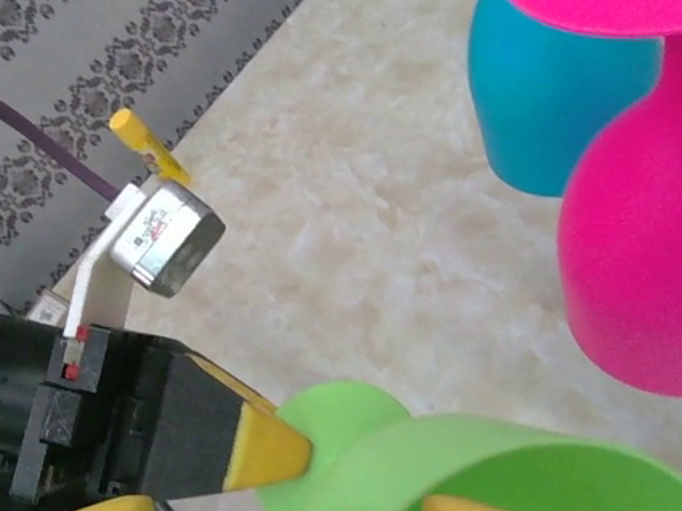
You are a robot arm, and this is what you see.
Prompt: What's the distance between the point at x=50, y=21 and the point at x=312, y=74 (centimetres)?
Response: About 27.9cm

Prompt: Give me the direct distance from the point at x=181, y=463 to the point at x=191, y=111. Use centimetres.
Response: About 64.1cm

Prompt: I need to know if the point at x=191, y=111 is closer than 50cm to the camera. (Y/N)
Response: N

Prompt: How far off is the point at x=311, y=141 from whoever took this picture (centimetres)?
Response: About 62.3cm

